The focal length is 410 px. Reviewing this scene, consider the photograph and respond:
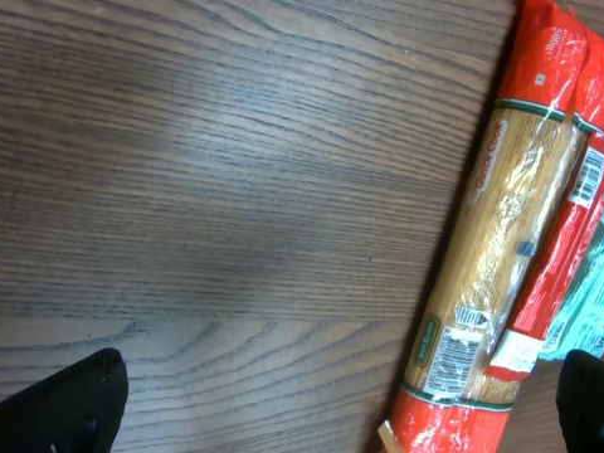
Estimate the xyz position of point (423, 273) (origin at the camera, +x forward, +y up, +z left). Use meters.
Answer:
(0.253, -0.030, -0.077)

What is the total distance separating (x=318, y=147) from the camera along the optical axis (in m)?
0.216

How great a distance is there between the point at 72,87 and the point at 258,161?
0.085m

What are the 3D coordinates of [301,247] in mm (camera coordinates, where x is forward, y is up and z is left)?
(226, -11, 0)

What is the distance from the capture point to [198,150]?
20.0 centimetres

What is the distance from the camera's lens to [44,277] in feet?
0.635

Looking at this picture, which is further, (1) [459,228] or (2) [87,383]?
(1) [459,228]

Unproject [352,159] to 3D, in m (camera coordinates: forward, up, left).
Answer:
(0.223, 0.037, -0.028)

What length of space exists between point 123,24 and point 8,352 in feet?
0.512

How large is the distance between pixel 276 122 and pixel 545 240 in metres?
0.170

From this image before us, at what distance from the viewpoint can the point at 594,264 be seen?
26.3cm

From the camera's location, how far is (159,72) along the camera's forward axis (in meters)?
0.187

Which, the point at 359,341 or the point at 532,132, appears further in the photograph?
the point at 359,341

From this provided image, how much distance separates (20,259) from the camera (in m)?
0.189

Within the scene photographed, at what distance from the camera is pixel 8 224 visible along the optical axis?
185 mm

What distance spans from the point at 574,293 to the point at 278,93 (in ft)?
0.778

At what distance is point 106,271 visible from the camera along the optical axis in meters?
0.200

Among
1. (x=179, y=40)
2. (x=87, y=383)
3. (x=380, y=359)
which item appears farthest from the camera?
(x=380, y=359)

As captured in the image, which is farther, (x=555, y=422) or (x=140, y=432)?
(x=555, y=422)

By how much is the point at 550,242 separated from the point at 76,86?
25.6 centimetres

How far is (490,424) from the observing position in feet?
0.843

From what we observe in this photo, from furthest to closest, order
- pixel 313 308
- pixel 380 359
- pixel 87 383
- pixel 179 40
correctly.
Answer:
pixel 380 359 → pixel 313 308 → pixel 179 40 → pixel 87 383

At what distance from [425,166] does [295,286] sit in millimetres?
103
